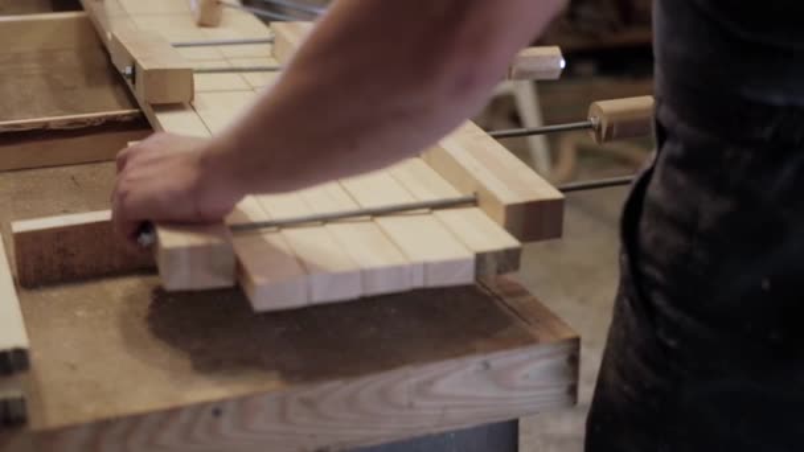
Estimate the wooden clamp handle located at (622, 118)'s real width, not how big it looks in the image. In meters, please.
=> roughly 0.038 meters
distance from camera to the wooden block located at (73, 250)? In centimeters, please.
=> roughly 141.6 centimeters
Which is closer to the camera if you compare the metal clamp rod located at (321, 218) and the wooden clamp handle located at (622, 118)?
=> the metal clamp rod
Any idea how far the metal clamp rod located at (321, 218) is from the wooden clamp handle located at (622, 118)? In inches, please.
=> roughly 14.8 inches
